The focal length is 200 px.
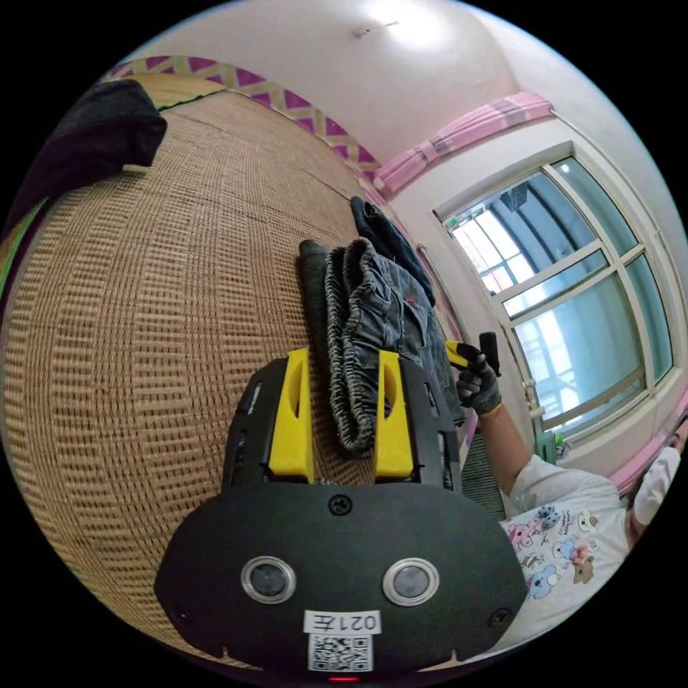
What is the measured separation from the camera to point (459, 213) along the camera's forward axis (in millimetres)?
1225

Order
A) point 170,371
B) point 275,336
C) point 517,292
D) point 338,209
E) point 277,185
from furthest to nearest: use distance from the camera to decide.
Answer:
point 517,292, point 338,209, point 277,185, point 275,336, point 170,371

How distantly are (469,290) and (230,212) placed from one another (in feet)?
4.593

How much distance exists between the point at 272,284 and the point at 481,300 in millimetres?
1377

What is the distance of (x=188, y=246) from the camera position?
0.376ft

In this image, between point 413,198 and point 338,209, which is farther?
point 413,198

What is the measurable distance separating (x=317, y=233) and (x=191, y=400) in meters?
0.273

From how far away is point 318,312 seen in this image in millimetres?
176

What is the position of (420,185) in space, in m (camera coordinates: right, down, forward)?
(0.582, -1.340, 1.254)

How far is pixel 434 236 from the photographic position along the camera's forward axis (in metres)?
1.261

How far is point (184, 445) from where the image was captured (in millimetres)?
78

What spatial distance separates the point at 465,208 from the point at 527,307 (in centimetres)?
88.9

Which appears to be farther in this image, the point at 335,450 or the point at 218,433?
the point at 335,450

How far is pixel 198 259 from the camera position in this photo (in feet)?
0.394

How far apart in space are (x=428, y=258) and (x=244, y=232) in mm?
1359

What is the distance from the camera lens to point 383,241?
445 millimetres

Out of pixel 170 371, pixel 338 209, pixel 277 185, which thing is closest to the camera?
pixel 170 371

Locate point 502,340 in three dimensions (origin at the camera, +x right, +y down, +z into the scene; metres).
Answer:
(0.996, -0.068, 1.089)

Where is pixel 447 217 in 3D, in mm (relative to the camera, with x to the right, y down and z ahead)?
(760, -1026, 1243)

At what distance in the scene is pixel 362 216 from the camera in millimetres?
430

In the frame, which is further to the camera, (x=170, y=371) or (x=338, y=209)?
(x=338, y=209)

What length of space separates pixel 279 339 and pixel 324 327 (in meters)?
0.041

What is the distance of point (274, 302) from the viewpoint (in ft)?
0.538
